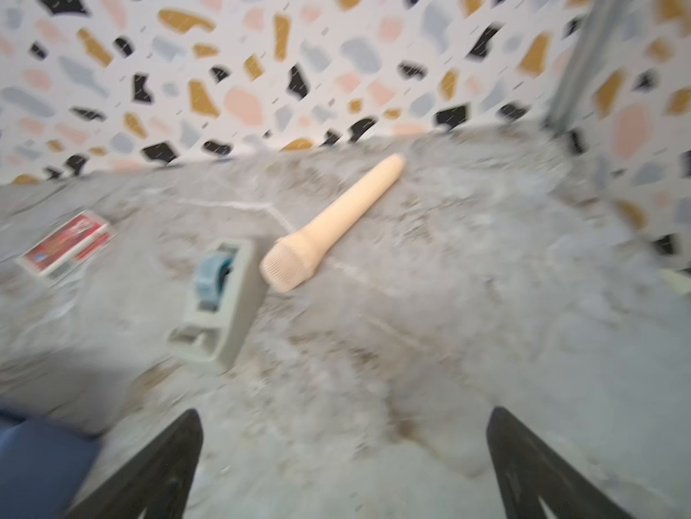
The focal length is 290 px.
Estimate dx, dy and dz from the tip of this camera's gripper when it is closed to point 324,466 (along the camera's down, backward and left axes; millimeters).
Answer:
(95, -124, 14)

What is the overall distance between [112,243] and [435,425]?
1.414 ft

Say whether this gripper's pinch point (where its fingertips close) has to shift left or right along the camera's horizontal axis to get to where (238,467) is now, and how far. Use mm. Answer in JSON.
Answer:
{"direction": "left", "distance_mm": 81}

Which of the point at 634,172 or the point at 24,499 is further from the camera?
the point at 634,172

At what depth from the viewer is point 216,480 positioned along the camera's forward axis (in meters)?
0.220

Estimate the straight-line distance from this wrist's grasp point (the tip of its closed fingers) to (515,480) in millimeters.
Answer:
51

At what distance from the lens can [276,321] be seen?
0.957 feet

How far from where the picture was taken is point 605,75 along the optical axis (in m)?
0.398

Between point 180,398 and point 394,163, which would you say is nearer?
point 180,398

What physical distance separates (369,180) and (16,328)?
0.424 m

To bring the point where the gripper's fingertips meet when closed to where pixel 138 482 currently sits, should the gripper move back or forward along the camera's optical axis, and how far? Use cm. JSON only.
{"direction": "back", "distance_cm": 2.8}

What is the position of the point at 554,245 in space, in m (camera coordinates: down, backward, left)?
(-0.015, -0.314, -0.226)

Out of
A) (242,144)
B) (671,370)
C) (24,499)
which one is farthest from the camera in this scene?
(242,144)

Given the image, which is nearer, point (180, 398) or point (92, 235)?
point (180, 398)

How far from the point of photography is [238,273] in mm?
273

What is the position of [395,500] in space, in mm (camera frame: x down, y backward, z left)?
(156, -203, -35)

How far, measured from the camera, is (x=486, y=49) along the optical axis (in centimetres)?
41.1

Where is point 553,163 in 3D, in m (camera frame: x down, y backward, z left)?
(-0.122, -0.392, -0.281)

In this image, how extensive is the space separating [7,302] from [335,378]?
0.400 meters

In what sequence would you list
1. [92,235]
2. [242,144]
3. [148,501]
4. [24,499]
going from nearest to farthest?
[148,501], [24,499], [92,235], [242,144]

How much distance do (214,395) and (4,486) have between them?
12.5 cm

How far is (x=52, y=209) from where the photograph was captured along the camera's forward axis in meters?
0.438

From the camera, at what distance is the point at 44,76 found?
0.409 meters

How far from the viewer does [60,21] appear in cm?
36.6

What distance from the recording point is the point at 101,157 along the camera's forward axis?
0.502 meters

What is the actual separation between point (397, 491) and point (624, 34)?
55.3 cm

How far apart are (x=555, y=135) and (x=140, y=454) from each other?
596 mm
